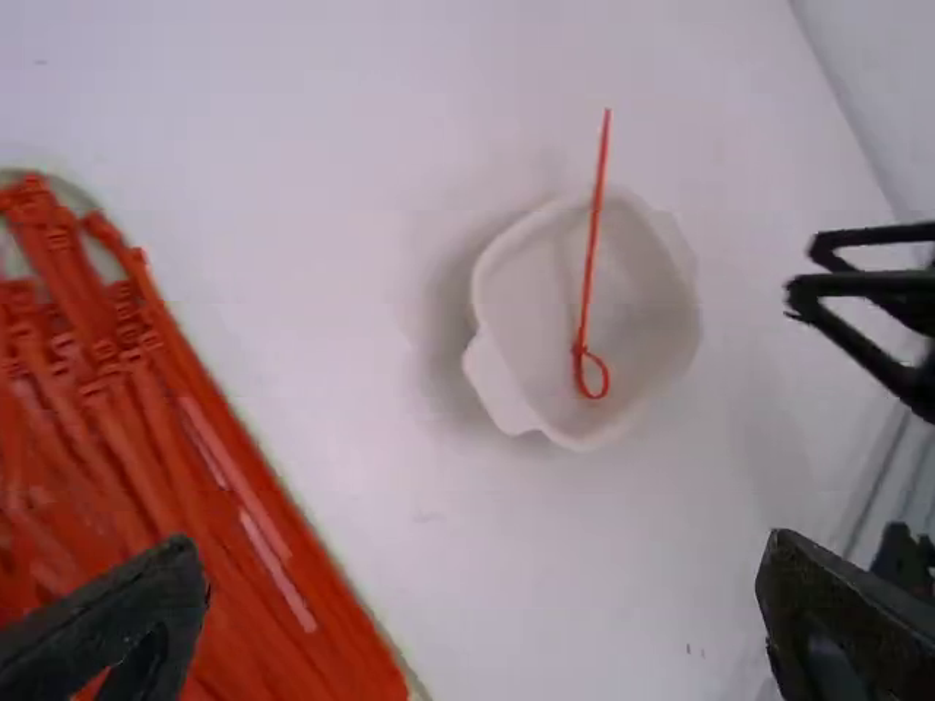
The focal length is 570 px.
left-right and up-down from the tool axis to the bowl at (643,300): 0.128 metres to the right; 0.085 metres down.
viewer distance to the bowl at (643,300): 0.449 metres.
